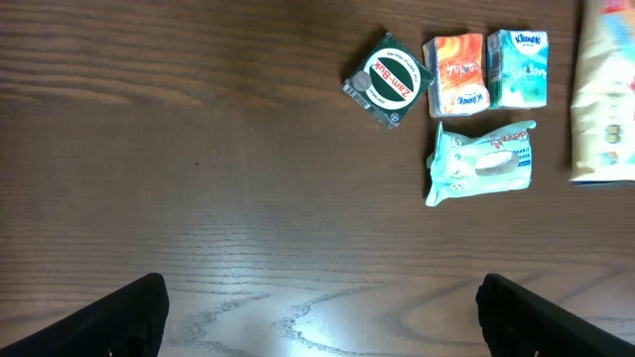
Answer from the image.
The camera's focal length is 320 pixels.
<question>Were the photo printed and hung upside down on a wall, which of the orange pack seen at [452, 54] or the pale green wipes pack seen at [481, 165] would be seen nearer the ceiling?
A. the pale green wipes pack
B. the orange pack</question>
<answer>A.</answer>
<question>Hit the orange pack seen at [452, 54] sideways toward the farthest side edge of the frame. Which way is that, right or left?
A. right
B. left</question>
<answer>B.</answer>
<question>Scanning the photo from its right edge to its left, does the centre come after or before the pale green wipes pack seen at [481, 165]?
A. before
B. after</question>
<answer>B.</answer>
